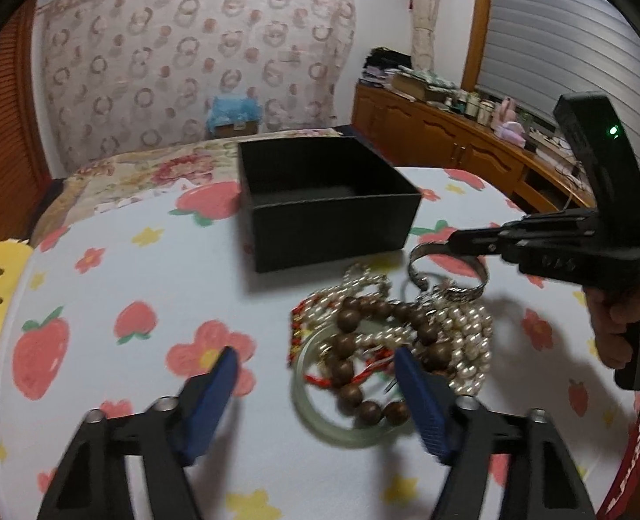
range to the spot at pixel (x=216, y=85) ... 153.2 centimeters
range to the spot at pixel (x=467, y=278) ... 21.3 centimeters
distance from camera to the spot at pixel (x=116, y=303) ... 15.9 centimeters
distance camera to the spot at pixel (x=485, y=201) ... 33.6 centimeters
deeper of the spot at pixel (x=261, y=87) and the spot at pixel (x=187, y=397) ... The spot at pixel (x=261, y=87)
